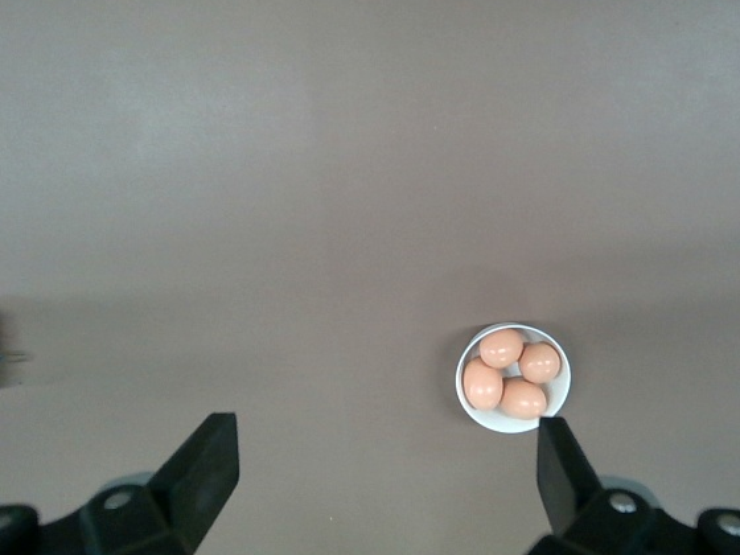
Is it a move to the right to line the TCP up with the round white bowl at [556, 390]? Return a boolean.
true
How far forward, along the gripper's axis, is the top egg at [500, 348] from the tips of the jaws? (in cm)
34.2 centimeters
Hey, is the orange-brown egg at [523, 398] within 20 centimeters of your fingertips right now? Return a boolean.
false
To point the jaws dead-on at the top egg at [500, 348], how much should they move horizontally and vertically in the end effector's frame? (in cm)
right 8.9 centimeters; down 8.8 centimeters
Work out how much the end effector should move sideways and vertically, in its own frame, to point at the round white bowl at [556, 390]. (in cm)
right 15.1 centimeters; down 13.9 centimeters
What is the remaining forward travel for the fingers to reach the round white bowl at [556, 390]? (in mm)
355 millimeters
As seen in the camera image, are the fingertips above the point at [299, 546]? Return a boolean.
true
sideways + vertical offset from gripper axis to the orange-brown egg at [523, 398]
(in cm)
right 11.4 centimeters; down 14.2 centimeters
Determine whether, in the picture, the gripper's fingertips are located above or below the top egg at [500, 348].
below
